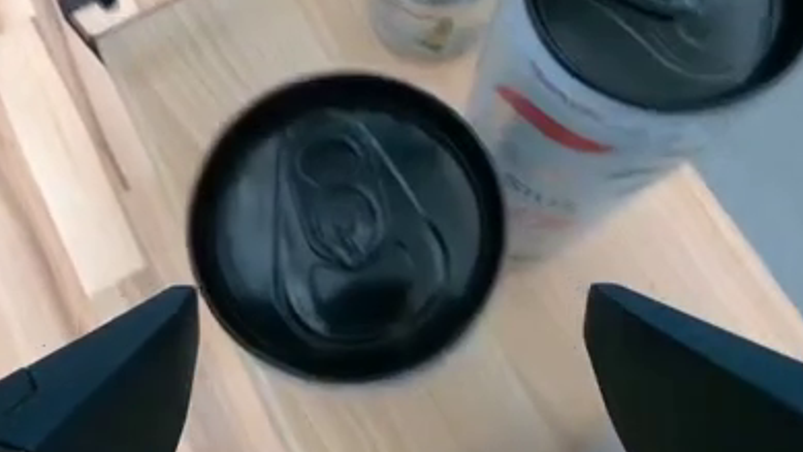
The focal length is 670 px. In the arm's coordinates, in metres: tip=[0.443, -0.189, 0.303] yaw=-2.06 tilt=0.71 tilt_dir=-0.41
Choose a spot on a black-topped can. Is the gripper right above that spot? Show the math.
Black-topped can: pixel (347, 221)
Where the gripper would land: (402, 310)
Offset right in the image ≈ -0.009 m
Offset up in the image ≈ 0.015 m
Image right, in the arm's axes = (cos(yaw), sin(yaw)) = (cos(-2.06), sin(-2.06)) = (-0.470, -0.883)
Image up, in the arm's axes = (-sin(yaw), cos(yaw)) = (0.883, -0.470)
Move = offset right × image right + offset up × image up = -0.009 × (-0.470, -0.883) + 0.015 × (0.883, -0.470) = (0.017, 0.001) m
New position = tip + move = (0.443, -0.189) + (0.017, 0.001) = (0.460, -0.188) m
Length of the move = √(0.017² + 0.001²) = 0.017 m
Lined up (within 0.02 m)? 0.017 < 0.02, so yes
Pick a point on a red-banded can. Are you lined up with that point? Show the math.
Red-banded can: pixel (653, 5)
Where the gripper would land: (402, 310)
Offset right in the image ≈ 0.048 m
Offset up in the image ≈ 0.055 m
Image right, in the arm's axes = (cos(yaw), sin(yaw)) = (cos(-2.06), sin(-2.06)) = (-0.470, -0.883)
Image up, in the arm's axes = (-sin(yaw), cos(yaw)) = (0.883, -0.470)
Move = offset right × image right + offset up × image up = 0.048 × (-0.470, -0.883) + 0.055 × (0.883, -0.470) = (0.026, -0.068) m
New position = tip + move = (0.443, -0.189) + (0.026, -0.068) = (0.469, -0.257) m
Length of the move = √(0.026² + (-0.068)²) = 0.073 m
Lined up (within 0.02 m)? 0.073 ≥ 0.02, so no
